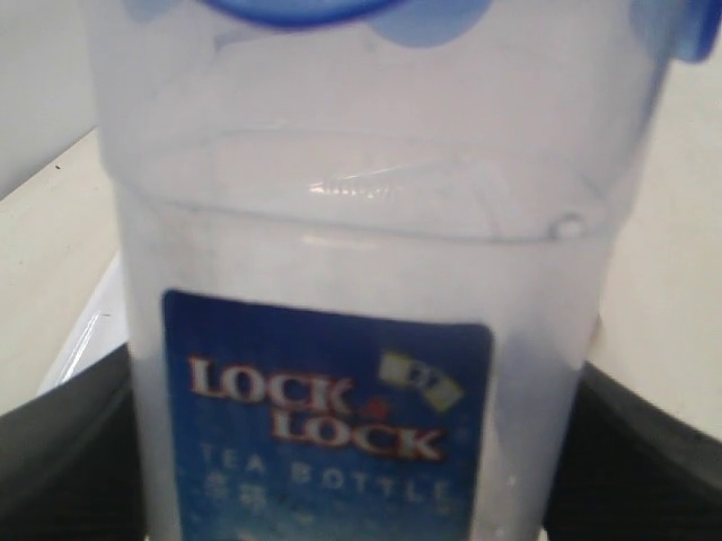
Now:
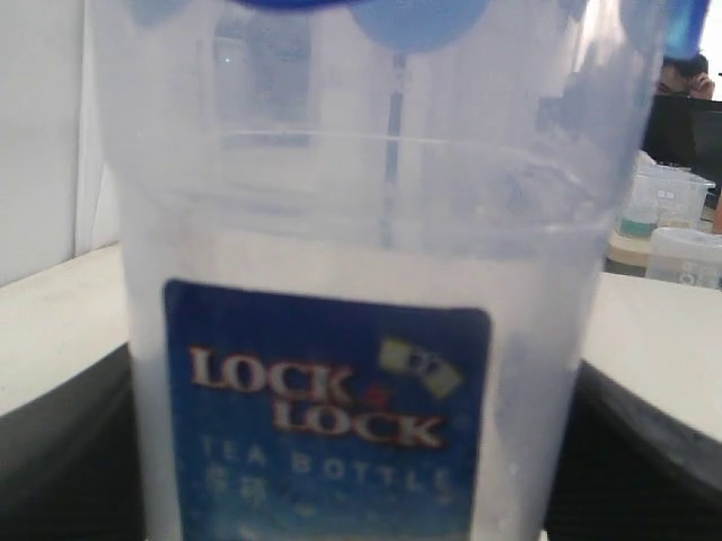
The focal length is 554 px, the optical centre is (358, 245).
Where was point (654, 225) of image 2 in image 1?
out of view
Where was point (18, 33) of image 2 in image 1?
out of view
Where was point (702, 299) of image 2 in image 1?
out of view
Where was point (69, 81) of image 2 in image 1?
out of view
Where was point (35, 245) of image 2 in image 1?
[91, 95]
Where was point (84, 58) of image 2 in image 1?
out of view
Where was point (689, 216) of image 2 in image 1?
out of view
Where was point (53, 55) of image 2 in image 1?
out of view
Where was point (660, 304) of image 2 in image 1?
out of view
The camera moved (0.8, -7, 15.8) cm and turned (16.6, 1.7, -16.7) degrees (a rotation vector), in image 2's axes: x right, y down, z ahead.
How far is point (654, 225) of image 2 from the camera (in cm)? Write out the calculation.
Match in image 1: out of view, so can't triangulate
Estimated depth ≈ 96.6 cm
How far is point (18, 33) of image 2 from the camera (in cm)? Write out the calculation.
Match in image 1: out of view, so can't triangulate
Estimated depth ≈ 50.5 cm
